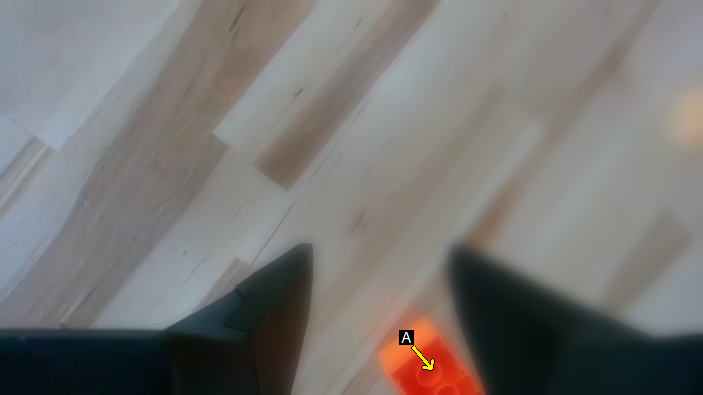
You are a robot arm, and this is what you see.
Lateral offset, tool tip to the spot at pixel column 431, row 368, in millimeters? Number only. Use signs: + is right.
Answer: 28
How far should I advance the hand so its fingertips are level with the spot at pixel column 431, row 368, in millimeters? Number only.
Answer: 40
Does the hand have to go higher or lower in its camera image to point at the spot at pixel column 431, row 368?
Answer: down
